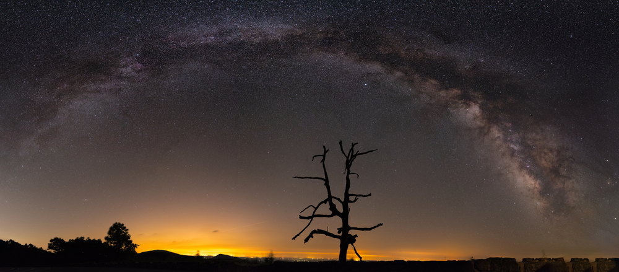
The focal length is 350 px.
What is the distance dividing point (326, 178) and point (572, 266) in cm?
959

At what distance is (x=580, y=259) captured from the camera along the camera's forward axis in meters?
9.81

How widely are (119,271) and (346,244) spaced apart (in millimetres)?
17916

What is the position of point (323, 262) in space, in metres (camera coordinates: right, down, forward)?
(0.43, 3.92, 11.02)

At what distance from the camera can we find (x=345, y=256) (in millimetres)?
15227

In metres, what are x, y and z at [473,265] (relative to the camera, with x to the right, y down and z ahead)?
(4.32, 3.41, 9.34)

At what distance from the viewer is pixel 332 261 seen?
10750mm

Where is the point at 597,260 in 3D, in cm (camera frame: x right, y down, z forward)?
(813, 351, 1001)

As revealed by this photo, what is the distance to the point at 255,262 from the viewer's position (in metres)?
28.6

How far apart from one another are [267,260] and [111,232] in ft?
138

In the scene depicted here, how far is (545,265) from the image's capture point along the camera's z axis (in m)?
9.38

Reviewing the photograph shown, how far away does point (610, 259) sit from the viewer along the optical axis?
9961 millimetres

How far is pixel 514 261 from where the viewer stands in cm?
929

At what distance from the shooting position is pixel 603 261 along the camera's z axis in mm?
9898

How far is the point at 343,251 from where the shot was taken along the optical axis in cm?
1507
